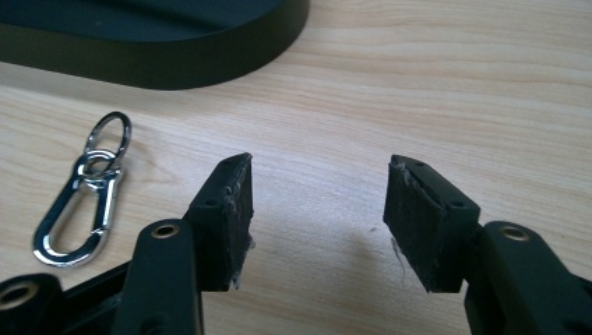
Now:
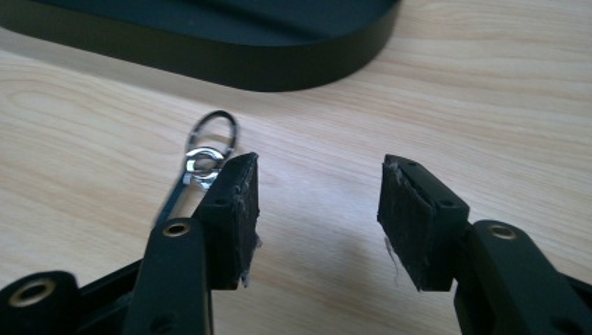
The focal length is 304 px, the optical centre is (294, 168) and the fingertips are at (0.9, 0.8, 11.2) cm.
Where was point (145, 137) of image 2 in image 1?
[40, 144]
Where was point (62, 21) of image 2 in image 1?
out of view
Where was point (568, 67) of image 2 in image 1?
[474, 49]
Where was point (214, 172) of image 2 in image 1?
[108, 174]
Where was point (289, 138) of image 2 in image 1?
[193, 135]
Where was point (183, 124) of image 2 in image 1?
[84, 129]
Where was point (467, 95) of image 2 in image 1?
[375, 80]
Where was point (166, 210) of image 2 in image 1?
[50, 217]
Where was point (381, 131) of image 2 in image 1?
[288, 122]
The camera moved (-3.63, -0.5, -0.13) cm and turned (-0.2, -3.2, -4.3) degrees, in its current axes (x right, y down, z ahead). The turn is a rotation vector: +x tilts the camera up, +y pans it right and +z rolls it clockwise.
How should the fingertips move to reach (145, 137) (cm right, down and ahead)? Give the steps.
Match in image 1: (40, 144)
Lens distortion: small
With the camera's turn undone = (40, 144) rotated by (0.2, 3.2, 4.3) degrees = (70, 126)
Parallax in x = 70 - 145 = -75 px
Pixels from centre = 70 - 294 = -224 px
Depth = (focal length × move right - pixels from centre × move ahead) / parallax = (304 × (-3.63) - (-224) × (-0.13)) / (-75) = (-1103.52 - 29.12) / (-75) = -1132.64 / (-75) = 15.1 cm
Right of the camera = (x - centre x) × depth / focal length = (145 - 294) × 15.1 / 304 = -7.4 cm
Down from the camera = (y - centre y) × depth / focal length = (137 - 168) × 15.1 / 304 = -1.5 cm
From the fingertips = (right, down, depth) - fingertips = (-7.4, -1.5, 15.1) - (0.9, 0.8, 11.2) = (-8.3, -2.3, 3.9) cm
Between the fingers? no
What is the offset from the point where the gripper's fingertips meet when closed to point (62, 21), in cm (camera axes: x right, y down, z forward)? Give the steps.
Match in image 1: out of view, so can't triangulate
Depth ≈ 16.3 cm
Right of the camera ≈ -12.6 cm
Down from the camera ≈ -8.0 cm
From the fingertips = (right, down, depth) - fingertips = (-12.6, -8.0, 16.3) - (0.9, 0.8, 11.2) = (-13.5, -8.8, 5.1) cm
Between the fingers? no
